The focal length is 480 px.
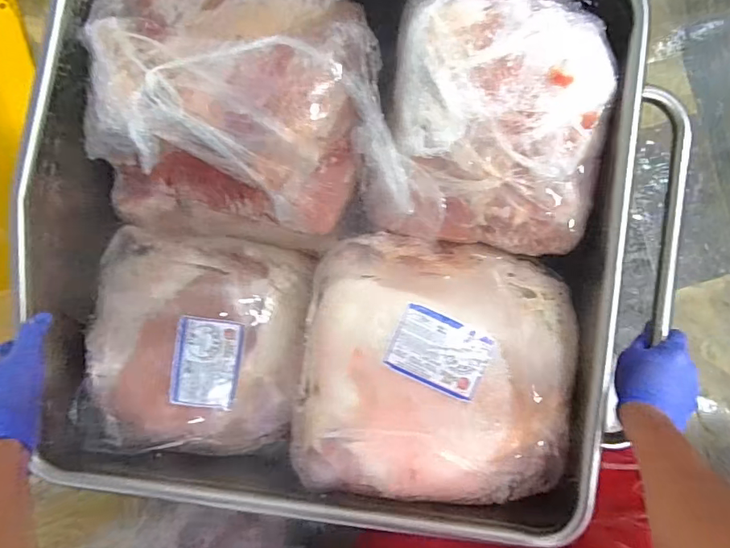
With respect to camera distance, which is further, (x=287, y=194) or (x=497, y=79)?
(x=287, y=194)

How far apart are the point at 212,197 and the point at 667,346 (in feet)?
1.894

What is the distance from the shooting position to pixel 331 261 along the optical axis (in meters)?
0.601

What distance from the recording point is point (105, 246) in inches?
25.82

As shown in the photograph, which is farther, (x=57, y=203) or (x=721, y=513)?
(x=57, y=203)

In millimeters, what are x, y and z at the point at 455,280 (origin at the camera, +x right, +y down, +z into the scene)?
(108, 7, 569)

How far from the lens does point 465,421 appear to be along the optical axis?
0.547 m

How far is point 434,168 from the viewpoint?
0.544 meters

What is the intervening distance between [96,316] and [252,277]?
0.195 meters

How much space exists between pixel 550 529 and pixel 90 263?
64.7cm

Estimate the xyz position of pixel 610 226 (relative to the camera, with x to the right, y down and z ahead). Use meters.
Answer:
(0.275, -0.053, 0.519)

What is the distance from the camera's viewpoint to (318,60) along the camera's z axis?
537 mm

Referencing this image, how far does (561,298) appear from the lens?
1.904 feet

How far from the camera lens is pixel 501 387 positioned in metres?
0.551

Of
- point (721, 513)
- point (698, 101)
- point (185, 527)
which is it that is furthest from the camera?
point (698, 101)

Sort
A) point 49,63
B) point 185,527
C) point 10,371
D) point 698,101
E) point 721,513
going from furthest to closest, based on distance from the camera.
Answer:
1. point 698,101
2. point 185,527
3. point 49,63
4. point 10,371
5. point 721,513

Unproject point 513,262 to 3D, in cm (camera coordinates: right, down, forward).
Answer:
(18.6, -1.5, 59.1)

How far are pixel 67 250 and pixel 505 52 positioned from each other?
1.882 ft

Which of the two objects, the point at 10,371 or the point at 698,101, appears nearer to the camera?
the point at 10,371

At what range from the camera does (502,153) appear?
529 mm

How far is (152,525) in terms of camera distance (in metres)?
0.594

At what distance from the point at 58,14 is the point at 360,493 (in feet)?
2.131

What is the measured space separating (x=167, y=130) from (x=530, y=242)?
448 millimetres
